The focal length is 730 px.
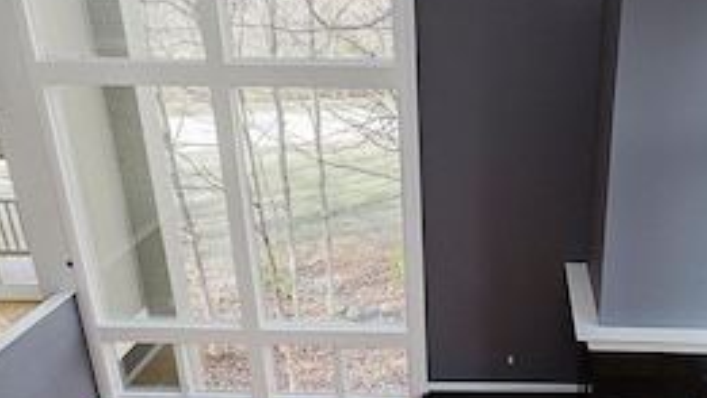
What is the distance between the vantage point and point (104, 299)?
6.44 m

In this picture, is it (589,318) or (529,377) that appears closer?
(589,318)

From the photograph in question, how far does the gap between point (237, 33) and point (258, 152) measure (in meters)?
0.85

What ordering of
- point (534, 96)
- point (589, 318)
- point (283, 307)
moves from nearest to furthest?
point (589, 318), point (534, 96), point (283, 307)

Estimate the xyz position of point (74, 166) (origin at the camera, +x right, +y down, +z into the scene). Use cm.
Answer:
(-198, -20, 609)

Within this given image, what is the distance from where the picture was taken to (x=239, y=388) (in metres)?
6.47

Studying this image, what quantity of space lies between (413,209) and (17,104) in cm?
288

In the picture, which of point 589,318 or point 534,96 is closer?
point 589,318

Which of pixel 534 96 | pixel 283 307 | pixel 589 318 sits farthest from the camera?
pixel 283 307

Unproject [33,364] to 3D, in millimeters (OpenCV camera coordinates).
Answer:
(-2223, 1230, 5820)

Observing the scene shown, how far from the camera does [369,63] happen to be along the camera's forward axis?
17.7 feet

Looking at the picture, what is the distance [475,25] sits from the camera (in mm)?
5151

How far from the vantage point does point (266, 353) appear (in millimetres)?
6253

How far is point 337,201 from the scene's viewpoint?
5.80 metres

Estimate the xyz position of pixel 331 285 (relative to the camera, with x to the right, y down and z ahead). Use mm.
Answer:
(-127, 718, 6060)

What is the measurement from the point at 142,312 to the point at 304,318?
4.45 ft

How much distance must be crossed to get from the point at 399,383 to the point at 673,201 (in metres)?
3.01

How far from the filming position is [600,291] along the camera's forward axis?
14.0 feet

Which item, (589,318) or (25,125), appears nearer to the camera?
(589,318)

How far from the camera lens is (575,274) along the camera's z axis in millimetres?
5238

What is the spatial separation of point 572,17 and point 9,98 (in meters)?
4.02

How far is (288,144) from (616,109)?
8.65 feet

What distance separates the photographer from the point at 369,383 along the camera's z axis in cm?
620
